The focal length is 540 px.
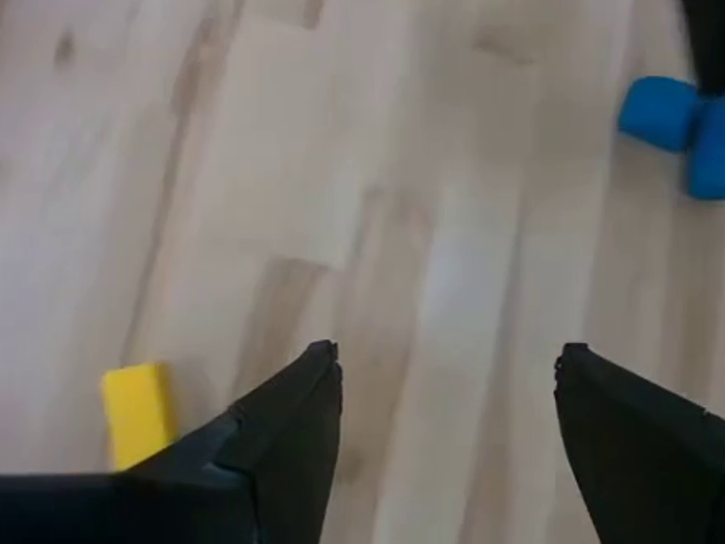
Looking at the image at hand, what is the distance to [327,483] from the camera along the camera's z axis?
0.306 feet

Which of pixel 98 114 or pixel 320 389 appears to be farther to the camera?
pixel 98 114

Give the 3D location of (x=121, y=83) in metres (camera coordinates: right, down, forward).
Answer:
(-0.129, -0.101, 0.294)

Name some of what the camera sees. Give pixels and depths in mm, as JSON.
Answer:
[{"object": "yellow block", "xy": [135, 412], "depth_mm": 260}]

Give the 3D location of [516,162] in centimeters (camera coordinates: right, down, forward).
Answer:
(8.7, -6.2, 29.5)

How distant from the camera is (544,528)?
10.81 inches

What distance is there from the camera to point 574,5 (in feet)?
1.00

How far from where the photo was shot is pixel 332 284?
28.5cm

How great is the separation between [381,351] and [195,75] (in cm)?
18.0

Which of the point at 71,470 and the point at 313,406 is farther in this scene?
the point at 71,470

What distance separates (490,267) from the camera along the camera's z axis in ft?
0.95

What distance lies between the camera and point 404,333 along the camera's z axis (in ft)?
0.93

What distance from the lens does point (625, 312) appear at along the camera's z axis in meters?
0.29

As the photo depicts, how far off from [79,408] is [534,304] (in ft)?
0.79

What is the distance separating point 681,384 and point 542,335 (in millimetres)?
84

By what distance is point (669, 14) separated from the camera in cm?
30.7

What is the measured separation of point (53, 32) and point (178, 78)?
0.07 meters

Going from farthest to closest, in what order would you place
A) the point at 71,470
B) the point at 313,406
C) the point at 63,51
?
the point at 63,51 → the point at 71,470 → the point at 313,406
